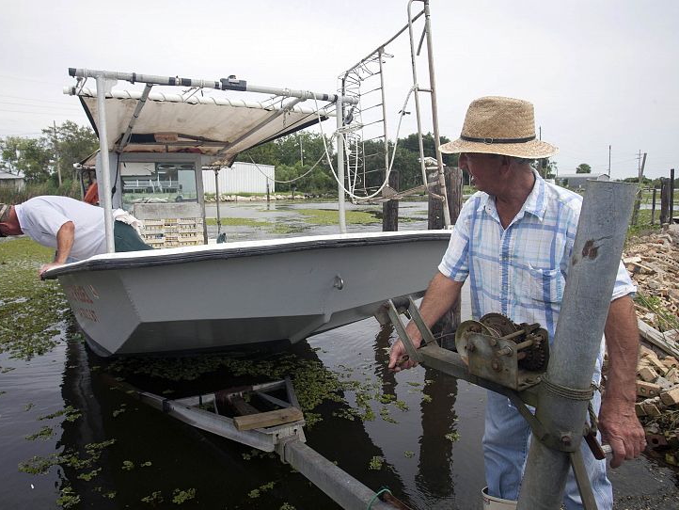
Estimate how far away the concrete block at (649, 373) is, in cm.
394.3
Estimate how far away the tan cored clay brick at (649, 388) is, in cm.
376.4
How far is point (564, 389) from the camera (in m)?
1.161
